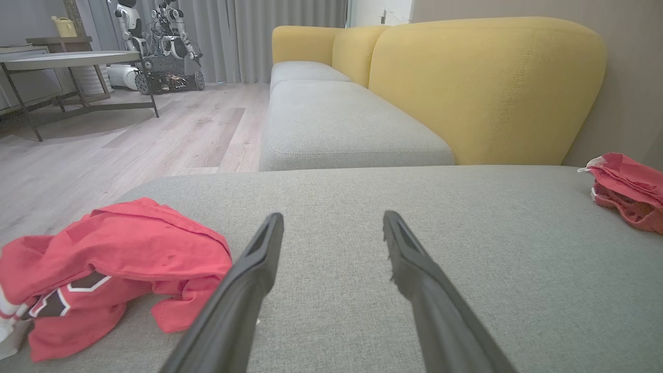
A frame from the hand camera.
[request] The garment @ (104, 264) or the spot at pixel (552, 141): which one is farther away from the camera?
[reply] the spot at pixel (552, 141)
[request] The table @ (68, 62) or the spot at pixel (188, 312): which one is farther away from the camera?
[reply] the table @ (68, 62)
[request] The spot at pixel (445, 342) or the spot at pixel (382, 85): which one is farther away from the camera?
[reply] the spot at pixel (382, 85)
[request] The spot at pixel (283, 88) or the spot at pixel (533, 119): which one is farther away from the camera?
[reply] the spot at pixel (283, 88)
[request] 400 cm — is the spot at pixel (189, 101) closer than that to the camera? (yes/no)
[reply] yes
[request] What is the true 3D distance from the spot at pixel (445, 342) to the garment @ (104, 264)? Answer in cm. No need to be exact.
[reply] about 25 cm
